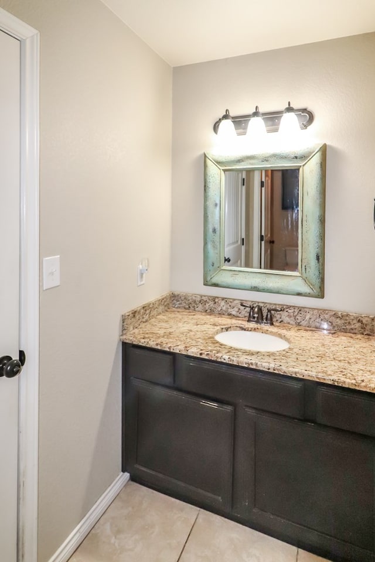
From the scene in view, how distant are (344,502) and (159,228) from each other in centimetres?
162

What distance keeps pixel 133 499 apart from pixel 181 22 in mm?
2332

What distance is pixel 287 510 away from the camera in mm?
1526

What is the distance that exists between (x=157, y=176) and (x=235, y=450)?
4.96ft

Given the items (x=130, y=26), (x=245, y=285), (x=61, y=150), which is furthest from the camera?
(x=245, y=285)

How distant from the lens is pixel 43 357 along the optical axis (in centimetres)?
135

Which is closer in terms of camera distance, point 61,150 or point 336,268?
point 61,150

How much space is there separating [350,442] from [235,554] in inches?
27.6

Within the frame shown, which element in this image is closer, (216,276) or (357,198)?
(357,198)

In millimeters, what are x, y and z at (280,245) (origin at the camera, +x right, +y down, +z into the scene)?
(523, -198, 2021)

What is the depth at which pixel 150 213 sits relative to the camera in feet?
6.79

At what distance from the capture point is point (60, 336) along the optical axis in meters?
1.43

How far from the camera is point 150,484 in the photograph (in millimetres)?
1879

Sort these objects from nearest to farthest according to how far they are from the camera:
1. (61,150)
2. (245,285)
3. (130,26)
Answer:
(61,150)
(130,26)
(245,285)

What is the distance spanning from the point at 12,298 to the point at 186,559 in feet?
4.21

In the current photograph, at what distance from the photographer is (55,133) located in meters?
1.34

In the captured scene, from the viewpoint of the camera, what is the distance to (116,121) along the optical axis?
170 centimetres

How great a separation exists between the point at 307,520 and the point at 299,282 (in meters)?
1.11

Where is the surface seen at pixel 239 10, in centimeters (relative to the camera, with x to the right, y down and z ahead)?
(23, -120, 160)

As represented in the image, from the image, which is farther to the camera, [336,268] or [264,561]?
[336,268]

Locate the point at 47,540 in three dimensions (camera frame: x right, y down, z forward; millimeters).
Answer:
(-551, 1022, 1425)

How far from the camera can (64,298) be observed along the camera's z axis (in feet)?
4.74

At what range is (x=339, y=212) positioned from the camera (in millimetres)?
1893
